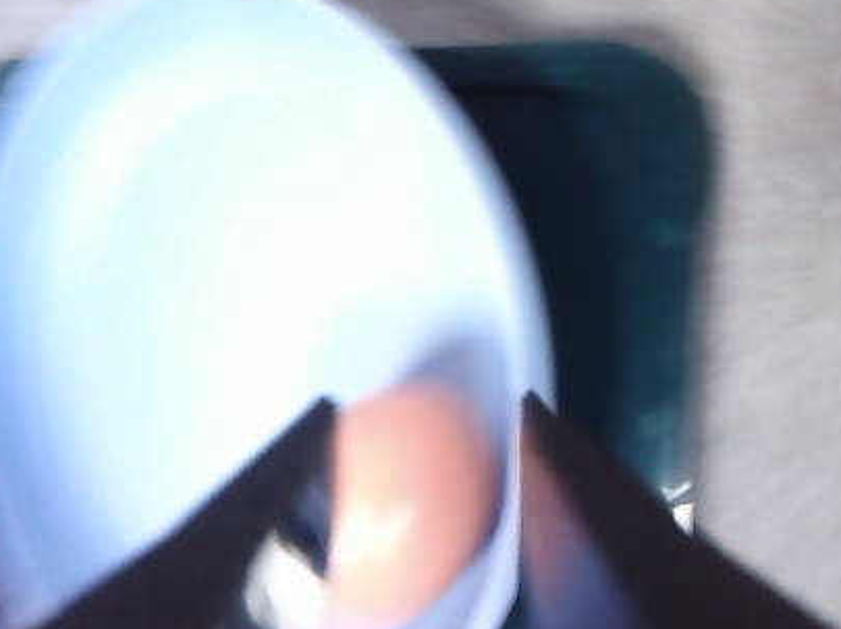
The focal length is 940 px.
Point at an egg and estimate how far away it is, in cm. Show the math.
Location: (414, 459)
Edges: (410, 619), (418, 381)
Apparent span = sqrt((418 - 410)^2 + (619 - 381)^2) = 238 px
Physical span ≈ 4.9 cm
Distance = focal length * physical span / apparent span = 940 * 4.9 / 238 = 19.4 cm
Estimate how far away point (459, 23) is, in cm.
22.8
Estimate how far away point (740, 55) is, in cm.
19.1
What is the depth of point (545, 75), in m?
0.21
